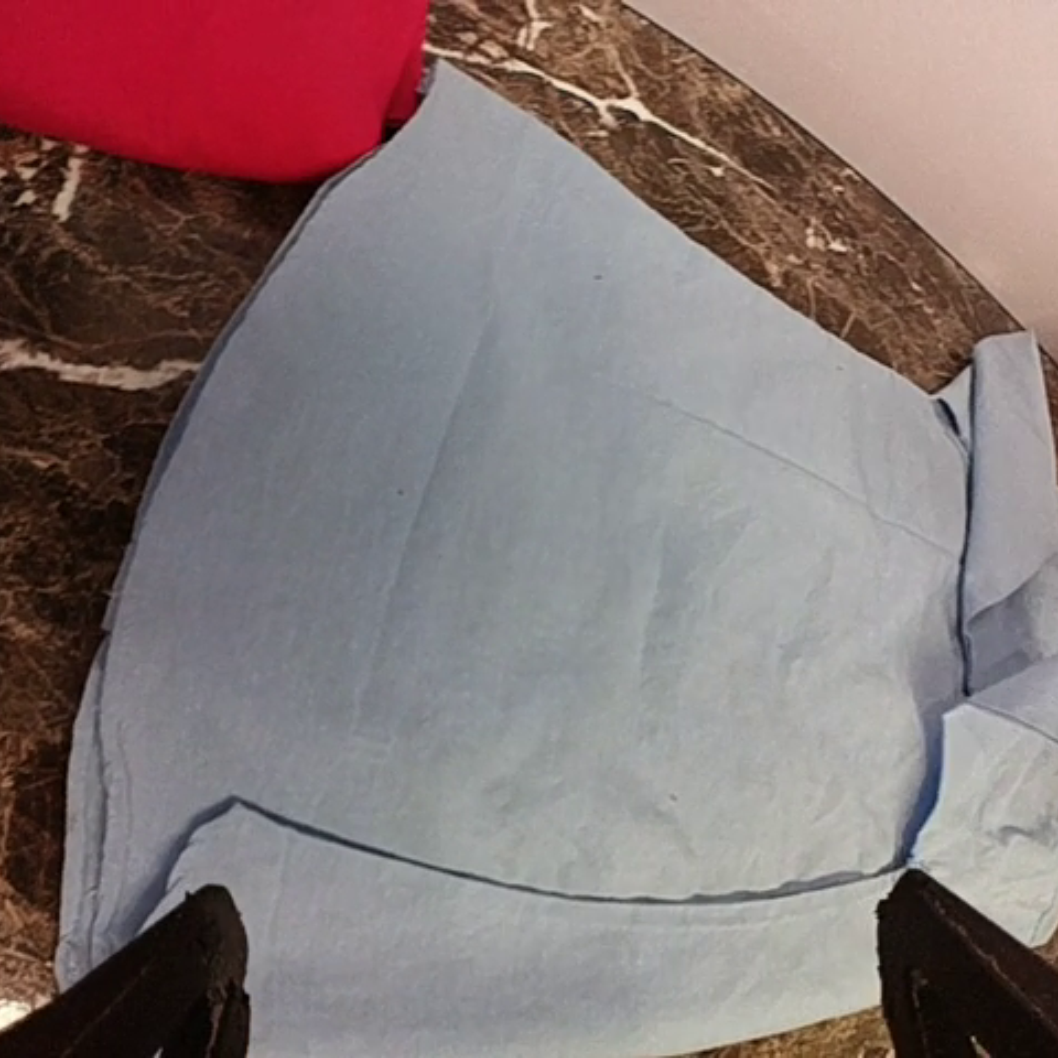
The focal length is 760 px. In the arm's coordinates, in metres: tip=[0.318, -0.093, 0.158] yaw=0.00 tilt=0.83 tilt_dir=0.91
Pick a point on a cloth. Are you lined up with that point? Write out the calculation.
Cloth: at (574, 622)
Spot straight below the gripper: (309, 802)
Gap right in the picture ≈ 0.097 m
Gap up in the picture ≈ 0.057 m
Picture right, in the arm's axes = (cos(yaw), sin(yaw)) = (cos(0.00), sin(0.00)) = (1.000, 0.000)
Picture up, in the arm's axes = (-sin(yaw), cos(yaw)) = (0.000, 1.000)
Move = gap right × picture right + gap up × picture up = 0.097 × (1.000, 0.000) + 0.057 × (0.000, 1.000) = (0.097, 0.057) m
Goal = tip + move = (0.318, -0.093) + (0.097, 0.057) = (0.415, -0.036) m
Length of the move = √(0.097² + 0.057²) = 0.113 m
Lined up (within 0.02 m)? 0.113 ≥ 0.02, so no
